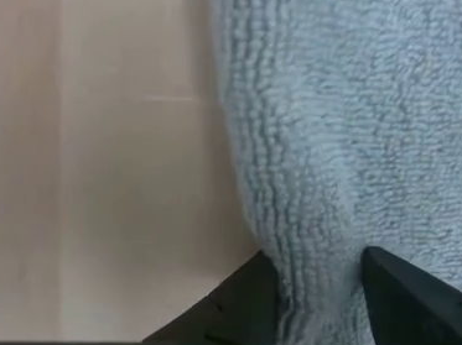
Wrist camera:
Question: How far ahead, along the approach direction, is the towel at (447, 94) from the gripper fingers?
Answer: Roughly 1.4 centimeters

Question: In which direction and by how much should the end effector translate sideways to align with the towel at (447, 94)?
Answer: Right: 3.4 centimeters

